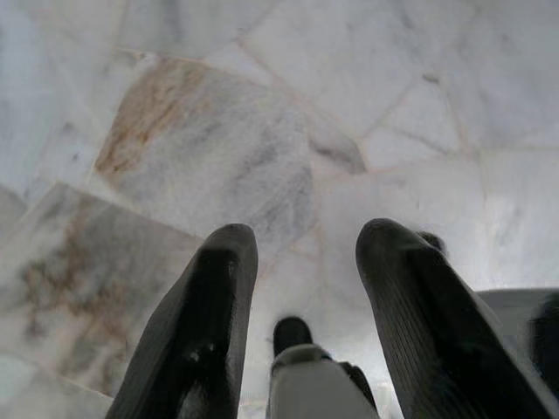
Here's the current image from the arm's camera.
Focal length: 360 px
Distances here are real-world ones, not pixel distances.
how far the point at (364, 178) from the point at (153, 161) -> Close to 40.3 centimeters.
how about the point at (159, 177), is it farther than 89 centimeters from the camera
Yes or no? -> No.
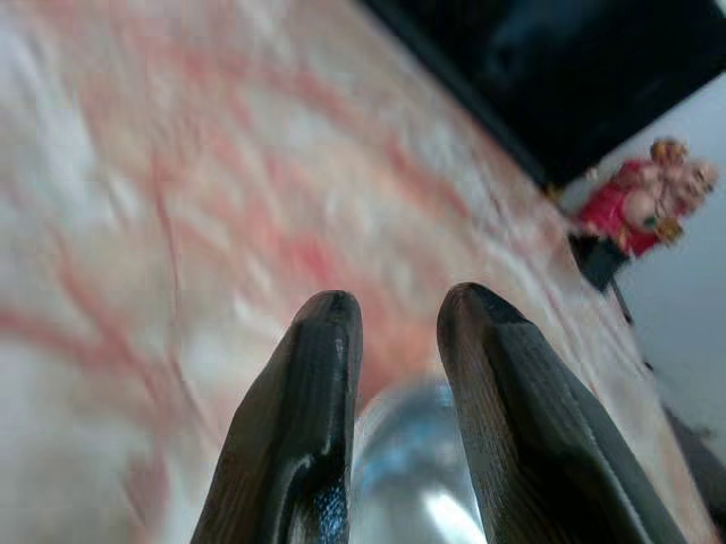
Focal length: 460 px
how far the point at (132, 189) from the point at (404, 262) -> Close to 19.0 centimeters.
how about the point at (132, 189), is it farther than 9.9 centimeters from the camera
Yes or no? -> Yes.
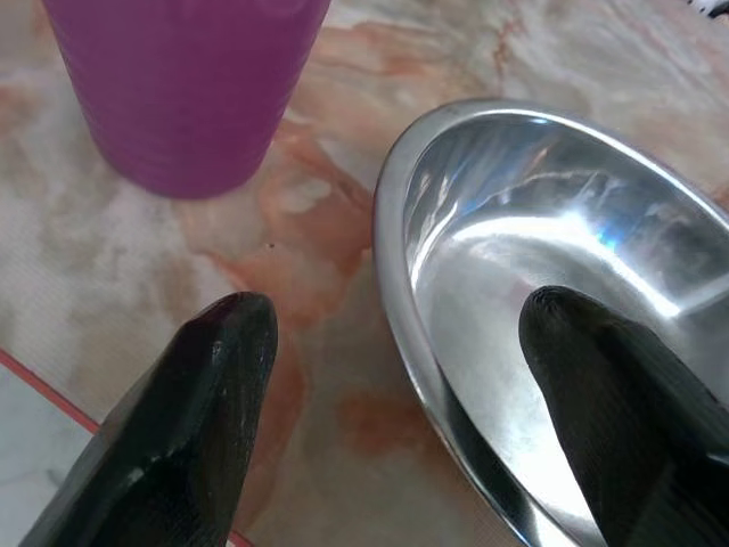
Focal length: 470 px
how far the point at (472, 283) from the point at (469, 447) -> Close to 9.3 centimeters.
how about the point at (474, 188), is it farther than 40 centimeters from the camera
Yes or no? -> No.
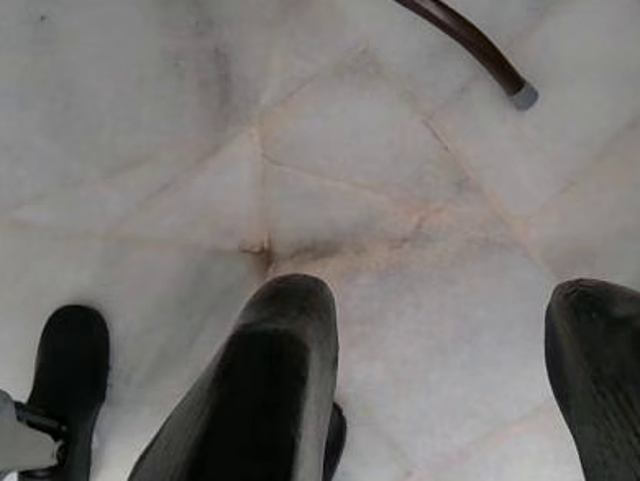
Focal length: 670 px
how far the point at (566, 2) from the point at (566, 77) -> Close to 8.5 centimeters.
how about the point at (66, 199), is it farther than 30 centimeters from the camera
Yes or no? -> Yes.
